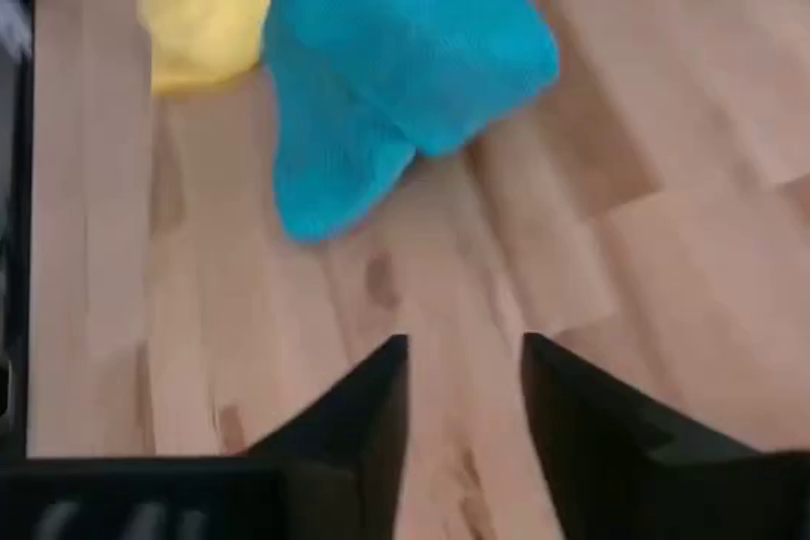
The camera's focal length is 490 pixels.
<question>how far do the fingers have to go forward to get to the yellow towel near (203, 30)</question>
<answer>29.4 centimeters more.</answer>
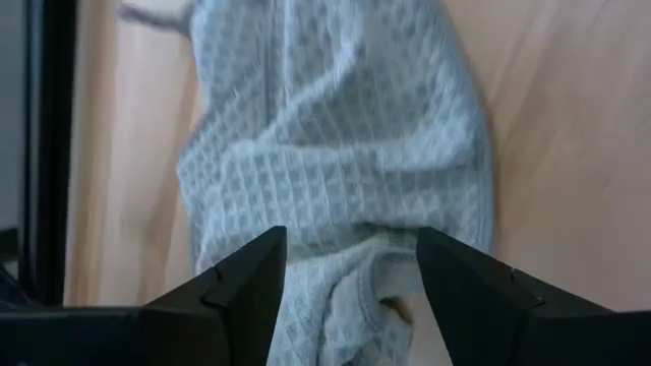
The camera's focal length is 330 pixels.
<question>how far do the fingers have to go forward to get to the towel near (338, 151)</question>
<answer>4.1 centimeters more.</answer>
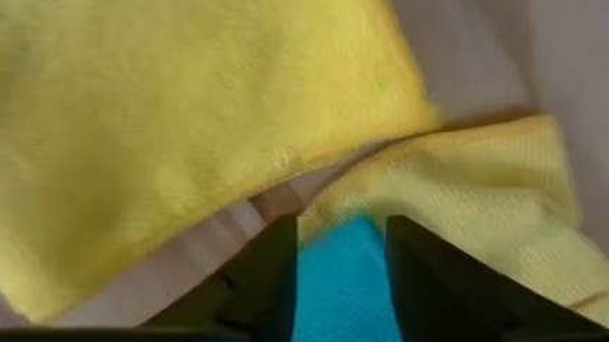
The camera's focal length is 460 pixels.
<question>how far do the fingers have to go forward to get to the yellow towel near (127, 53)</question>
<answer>4.8 centimeters more.</answer>
